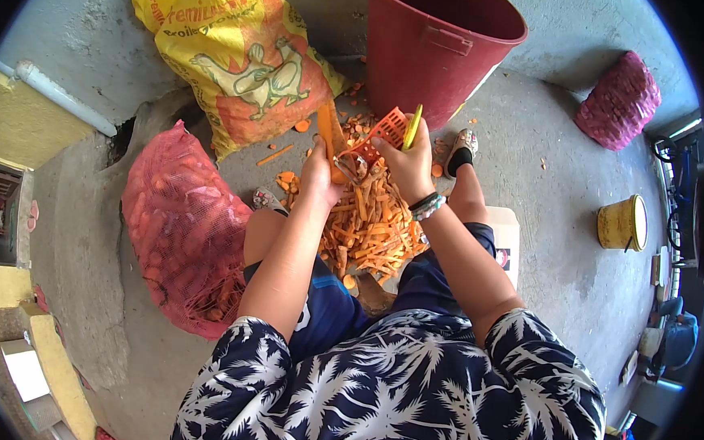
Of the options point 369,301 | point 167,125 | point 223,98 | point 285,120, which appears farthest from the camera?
point 167,125

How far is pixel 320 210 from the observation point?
0.348 m

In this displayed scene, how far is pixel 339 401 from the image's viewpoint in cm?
16.7

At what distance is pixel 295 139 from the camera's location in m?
0.868

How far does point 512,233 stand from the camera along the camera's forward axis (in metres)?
0.767

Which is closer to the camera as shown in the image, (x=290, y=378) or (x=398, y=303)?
(x=290, y=378)

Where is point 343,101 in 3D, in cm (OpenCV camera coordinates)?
(-2.6, -46.0, 88.4)

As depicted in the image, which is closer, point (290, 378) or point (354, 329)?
point (290, 378)

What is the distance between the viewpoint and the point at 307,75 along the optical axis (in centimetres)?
67.6

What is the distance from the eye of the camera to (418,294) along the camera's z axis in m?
0.456

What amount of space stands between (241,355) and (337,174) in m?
0.272

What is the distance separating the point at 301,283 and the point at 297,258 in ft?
0.129

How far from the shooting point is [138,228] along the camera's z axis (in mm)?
519

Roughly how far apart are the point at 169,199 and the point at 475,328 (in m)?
0.758

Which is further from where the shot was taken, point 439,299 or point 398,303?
point 398,303

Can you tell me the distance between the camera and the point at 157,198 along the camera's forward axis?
528mm

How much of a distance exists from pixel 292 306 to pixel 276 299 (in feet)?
0.109

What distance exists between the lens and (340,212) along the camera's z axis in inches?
31.02

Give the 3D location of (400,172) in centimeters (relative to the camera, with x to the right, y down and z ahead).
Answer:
(6.3, -6.1, 31.2)

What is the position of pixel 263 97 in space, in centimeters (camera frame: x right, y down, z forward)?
(-25.3, -36.0, 62.6)

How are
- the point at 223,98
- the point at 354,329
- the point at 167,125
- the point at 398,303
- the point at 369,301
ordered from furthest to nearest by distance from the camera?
the point at 167,125
the point at 223,98
the point at 369,301
the point at 398,303
the point at 354,329

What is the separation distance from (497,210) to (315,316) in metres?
0.731

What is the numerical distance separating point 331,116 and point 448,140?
0.669 metres
